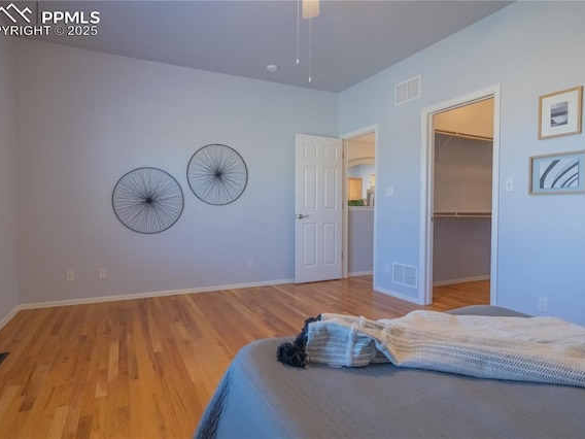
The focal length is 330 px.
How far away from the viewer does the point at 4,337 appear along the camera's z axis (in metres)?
2.73

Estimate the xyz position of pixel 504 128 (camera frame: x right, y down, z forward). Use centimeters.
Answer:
(186, -80, 281)

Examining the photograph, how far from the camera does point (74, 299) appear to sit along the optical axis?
145 inches

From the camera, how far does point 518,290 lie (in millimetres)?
2728

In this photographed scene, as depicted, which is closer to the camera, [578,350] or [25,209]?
[578,350]

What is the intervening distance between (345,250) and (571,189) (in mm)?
3035

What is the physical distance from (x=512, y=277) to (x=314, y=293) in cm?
217

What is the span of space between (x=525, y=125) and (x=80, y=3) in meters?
3.89

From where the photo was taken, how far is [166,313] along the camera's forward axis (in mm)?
3339

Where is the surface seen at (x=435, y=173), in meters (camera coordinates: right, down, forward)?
(1.97, -0.63, 4.46)

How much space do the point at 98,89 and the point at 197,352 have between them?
3.15 m

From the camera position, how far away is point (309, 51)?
3.63 meters

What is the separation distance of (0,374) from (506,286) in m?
3.82

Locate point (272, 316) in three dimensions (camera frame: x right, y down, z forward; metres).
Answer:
(-0.19, 0.96, 3.22)

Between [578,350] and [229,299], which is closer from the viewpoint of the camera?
[578,350]

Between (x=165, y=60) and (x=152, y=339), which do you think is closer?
(x=152, y=339)

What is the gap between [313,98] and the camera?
16.0 feet

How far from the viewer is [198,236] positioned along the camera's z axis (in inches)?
166

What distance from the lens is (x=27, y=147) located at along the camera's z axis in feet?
11.4

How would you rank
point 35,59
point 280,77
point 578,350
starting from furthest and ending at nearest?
1. point 280,77
2. point 35,59
3. point 578,350

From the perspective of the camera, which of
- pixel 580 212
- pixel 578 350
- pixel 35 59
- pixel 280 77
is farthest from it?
pixel 280 77

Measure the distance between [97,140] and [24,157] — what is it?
0.69 meters

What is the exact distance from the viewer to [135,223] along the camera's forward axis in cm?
391
